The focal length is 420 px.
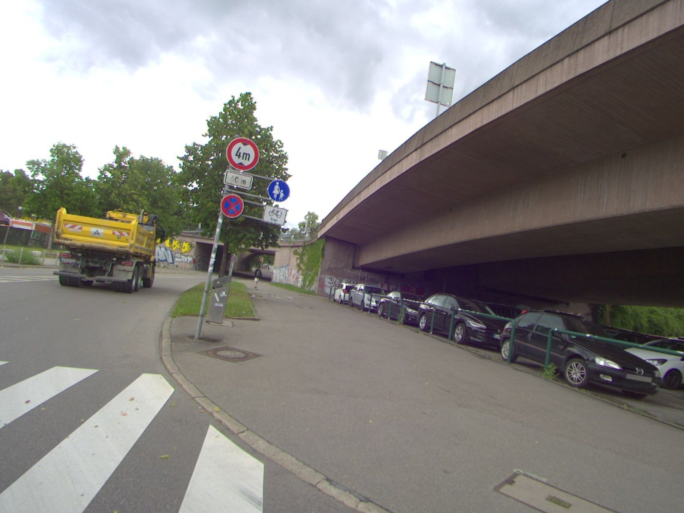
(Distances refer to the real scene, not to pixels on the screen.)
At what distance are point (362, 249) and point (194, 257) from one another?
38040 mm

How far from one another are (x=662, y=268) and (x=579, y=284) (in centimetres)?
707

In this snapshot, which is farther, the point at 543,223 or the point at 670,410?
the point at 543,223

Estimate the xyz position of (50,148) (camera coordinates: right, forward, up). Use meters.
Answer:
(-26.60, 38.97, 9.43)

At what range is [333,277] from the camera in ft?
135

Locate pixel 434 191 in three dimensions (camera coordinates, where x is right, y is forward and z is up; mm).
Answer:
(4601, 20925, 3089)

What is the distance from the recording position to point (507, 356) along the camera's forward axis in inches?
419

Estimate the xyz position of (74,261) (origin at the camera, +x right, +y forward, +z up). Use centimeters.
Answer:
(-953, 1509, -18)

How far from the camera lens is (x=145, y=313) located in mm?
11449

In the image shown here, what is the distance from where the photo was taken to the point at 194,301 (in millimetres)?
13965

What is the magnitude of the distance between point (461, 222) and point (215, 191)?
1204 cm

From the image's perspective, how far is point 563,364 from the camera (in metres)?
8.70

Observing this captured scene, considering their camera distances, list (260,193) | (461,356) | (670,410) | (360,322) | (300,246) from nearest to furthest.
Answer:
1. (670,410)
2. (461,356)
3. (360,322)
4. (260,193)
5. (300,246)

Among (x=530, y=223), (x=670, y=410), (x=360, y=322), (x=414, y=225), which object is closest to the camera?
(x=670, y=410)

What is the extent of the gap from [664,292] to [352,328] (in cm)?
2425

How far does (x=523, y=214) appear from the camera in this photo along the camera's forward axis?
1706 cm

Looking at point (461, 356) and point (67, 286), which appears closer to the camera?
point (461, 356)

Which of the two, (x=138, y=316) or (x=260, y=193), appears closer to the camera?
(x=138, y=316)

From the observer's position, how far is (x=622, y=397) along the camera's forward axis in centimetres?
831

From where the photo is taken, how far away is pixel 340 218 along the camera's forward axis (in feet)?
105

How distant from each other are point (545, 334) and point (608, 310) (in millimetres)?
42996

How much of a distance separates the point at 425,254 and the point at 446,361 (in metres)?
18.5

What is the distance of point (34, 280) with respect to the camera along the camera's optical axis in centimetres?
1695
